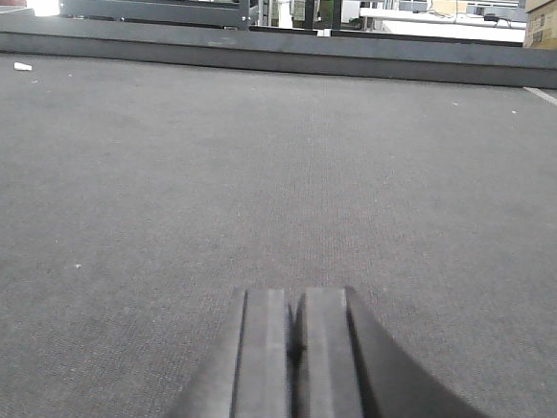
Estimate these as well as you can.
Input: Which is nearer to us in this shot, the point at <553, 12> or the point at <91, 110>?
Output: point at <91, 110>
